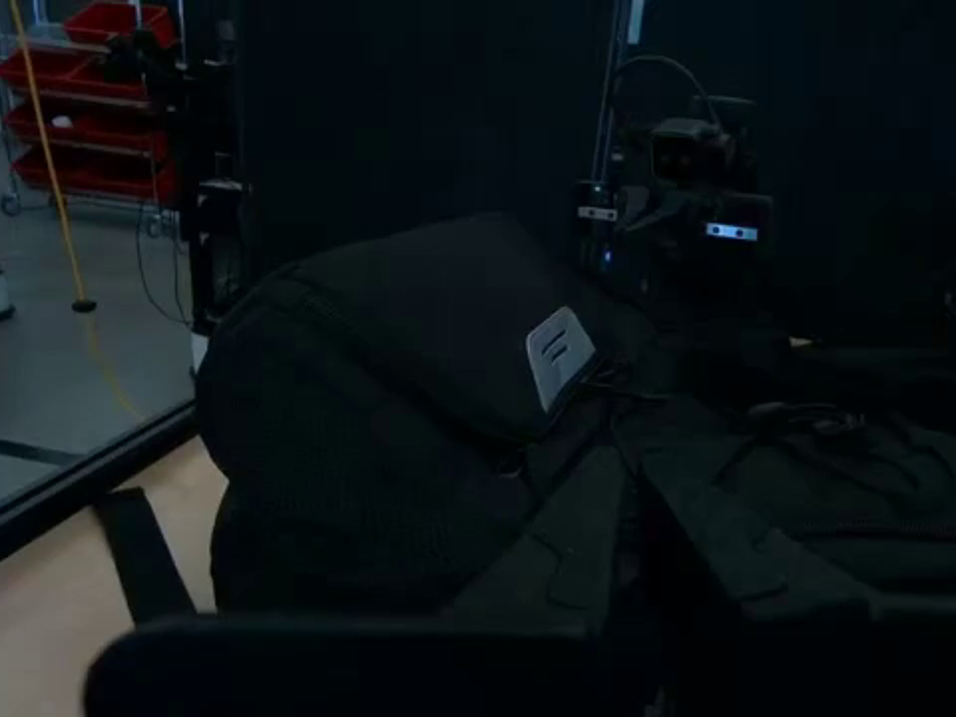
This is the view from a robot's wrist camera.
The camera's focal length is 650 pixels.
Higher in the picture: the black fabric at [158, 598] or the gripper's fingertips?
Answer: the gripper's fingertips
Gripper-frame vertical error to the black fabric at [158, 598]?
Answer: down: 16.8 cm
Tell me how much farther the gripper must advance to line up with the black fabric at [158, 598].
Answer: 16.9 cm
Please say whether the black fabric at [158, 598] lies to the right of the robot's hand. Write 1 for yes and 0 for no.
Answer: 0
